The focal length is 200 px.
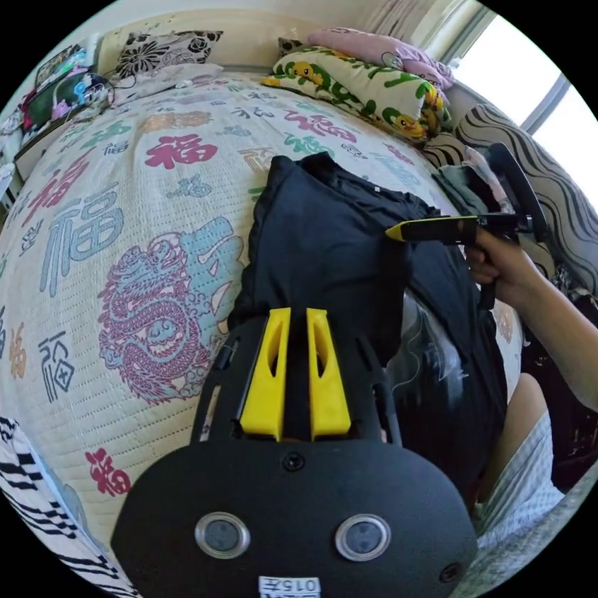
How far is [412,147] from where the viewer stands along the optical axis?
0.711 metres

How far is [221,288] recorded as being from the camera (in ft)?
0.569

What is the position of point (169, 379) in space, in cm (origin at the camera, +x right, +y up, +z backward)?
(-10.5, -6.4, -13.2)

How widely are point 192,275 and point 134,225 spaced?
11.0cm

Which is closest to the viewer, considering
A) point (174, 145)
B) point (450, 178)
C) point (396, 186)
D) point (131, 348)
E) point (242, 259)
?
point (131, 348)

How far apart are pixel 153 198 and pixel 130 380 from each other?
214 mm

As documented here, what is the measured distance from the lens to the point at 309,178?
0.851 feet

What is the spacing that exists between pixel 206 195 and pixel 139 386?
223 millimetres

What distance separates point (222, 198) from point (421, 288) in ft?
0.933

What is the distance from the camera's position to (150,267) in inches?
6.36

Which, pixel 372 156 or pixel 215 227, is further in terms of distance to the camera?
pixel 372 156

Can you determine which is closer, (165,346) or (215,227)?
(165,346)

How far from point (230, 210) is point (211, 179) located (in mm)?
72

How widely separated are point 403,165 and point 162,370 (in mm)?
727

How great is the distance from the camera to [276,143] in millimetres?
306

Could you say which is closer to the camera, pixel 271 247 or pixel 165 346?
pixel 165 346

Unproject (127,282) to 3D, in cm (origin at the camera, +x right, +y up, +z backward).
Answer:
(-16.6, 1.8, -14.9)

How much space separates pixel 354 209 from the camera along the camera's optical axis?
265 millimetres

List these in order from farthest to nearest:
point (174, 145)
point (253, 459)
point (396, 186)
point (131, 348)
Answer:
point (396, 186), point (174, 145), point (131, 348), point (253, 459)

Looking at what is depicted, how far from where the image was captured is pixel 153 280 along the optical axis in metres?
0.158

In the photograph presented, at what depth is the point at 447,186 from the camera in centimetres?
51.6

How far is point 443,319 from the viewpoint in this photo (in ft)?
0.734

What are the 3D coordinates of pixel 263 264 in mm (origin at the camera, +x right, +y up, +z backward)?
(-33, 32, -181)
